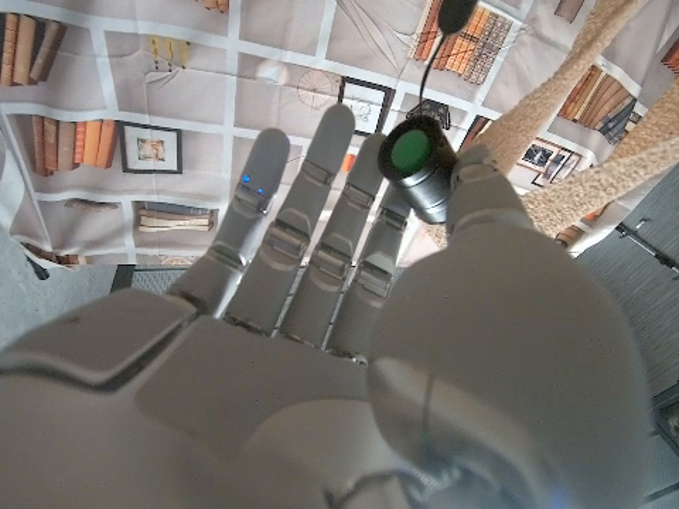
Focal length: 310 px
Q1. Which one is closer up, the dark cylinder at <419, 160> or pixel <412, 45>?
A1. Comparing the dark cylinder at <419, 160> and pixel <412, 45>, the smaller distance from the camera belongs to the dark cylinder at <419, 160>.

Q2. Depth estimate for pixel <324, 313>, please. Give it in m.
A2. From the viewpoint of this photo, pixel <324, 313> is 0.120 m away.

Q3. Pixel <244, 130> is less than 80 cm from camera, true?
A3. Yes.

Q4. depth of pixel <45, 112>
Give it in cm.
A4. Along the camera's viewing axis, pixel <45, 112> is 54.0 cm out.

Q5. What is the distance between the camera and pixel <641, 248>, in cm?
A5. The range from the camera to pixel <641, 248> is 172.1 cm.

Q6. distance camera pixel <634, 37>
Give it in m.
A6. Along the camera's viewing axis, pixel <634, 37> is 0.691 m out.

